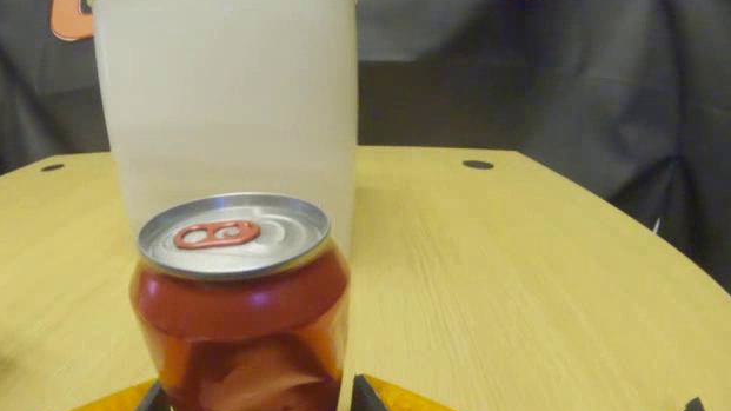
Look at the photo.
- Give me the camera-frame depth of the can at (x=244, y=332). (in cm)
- 8.1 cm
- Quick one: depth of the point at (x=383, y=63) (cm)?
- 69.0 cm
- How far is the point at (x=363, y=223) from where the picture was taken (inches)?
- 15.3 in
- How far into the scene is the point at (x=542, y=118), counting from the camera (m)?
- 0.718 m
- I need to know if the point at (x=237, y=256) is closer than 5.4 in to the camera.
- yes
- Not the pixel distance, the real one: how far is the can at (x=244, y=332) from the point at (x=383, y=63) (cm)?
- 70.6 cm
